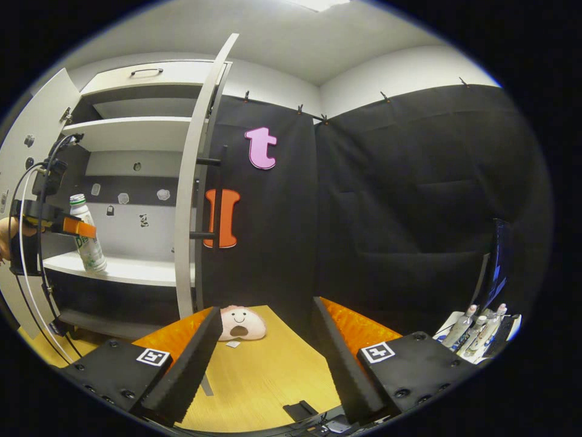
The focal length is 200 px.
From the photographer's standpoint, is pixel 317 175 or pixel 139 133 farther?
pixel 317 175

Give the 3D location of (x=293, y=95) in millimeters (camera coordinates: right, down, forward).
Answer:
(80, -1372, 1573)

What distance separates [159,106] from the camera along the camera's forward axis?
46.9 centimetres

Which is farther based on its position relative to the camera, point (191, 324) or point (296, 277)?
point (296, 277)

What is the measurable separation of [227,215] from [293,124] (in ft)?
2.781

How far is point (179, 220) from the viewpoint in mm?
161

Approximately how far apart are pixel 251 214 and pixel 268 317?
1.970 ft

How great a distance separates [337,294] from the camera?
107.2cm

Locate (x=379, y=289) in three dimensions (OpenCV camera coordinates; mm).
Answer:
(487, 415, 902)

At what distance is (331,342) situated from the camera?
87 mm

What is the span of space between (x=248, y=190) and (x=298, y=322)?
989mm

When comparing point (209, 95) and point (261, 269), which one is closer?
point (209, 95)

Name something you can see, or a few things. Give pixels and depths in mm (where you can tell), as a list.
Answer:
- wooden table (262,376)
- soft pink toy (240,323): 586 mm

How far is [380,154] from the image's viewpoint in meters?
0.985

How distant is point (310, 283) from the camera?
1.182m

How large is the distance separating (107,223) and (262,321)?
2.474 feet

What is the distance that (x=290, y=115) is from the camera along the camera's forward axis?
3.879 ft

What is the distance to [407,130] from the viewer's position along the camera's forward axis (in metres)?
0.845
